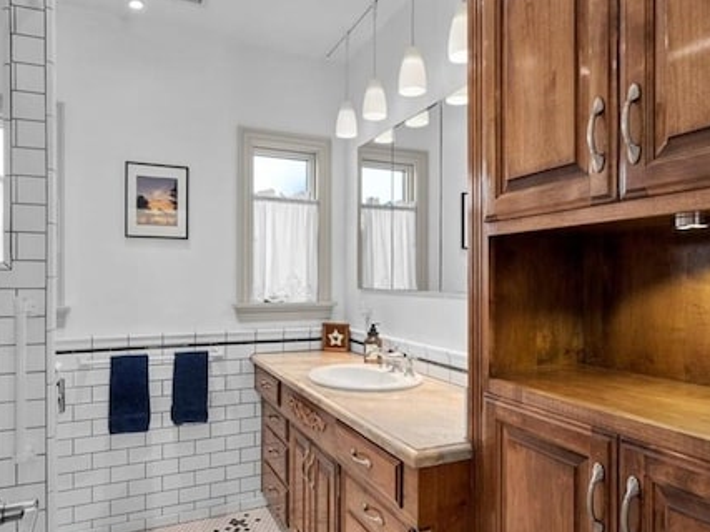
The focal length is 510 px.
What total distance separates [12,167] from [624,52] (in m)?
1.63

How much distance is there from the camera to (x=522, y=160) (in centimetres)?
126

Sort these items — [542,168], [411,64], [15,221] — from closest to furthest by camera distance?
[542,168] < [15,221] < [411,64]

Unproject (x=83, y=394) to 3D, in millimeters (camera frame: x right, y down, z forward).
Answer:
(-1442, 688, 2676)

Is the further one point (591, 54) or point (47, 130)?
point (47, 130)

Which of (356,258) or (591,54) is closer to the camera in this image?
(591,54)

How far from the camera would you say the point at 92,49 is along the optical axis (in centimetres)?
278

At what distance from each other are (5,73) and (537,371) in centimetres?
176

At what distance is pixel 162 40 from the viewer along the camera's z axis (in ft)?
9.61

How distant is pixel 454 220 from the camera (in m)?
2.26

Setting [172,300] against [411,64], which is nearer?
[411,64]

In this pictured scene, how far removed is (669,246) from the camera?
4.51 ft

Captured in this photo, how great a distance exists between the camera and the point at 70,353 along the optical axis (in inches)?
104

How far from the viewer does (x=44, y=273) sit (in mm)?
1544

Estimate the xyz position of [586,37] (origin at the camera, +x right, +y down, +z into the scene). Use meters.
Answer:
(0.49, -0.48, 1.11)

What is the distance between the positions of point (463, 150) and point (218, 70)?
5.46ft

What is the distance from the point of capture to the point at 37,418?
154cm

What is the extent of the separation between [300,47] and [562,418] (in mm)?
2742

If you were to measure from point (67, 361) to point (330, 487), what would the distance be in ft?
5.25

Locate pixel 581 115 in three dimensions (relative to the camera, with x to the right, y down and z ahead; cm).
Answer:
(49, -32, 112)

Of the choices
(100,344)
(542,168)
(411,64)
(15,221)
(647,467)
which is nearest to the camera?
(647,467)

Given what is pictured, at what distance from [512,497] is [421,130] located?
1.79m

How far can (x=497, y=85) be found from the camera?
135 centimetres
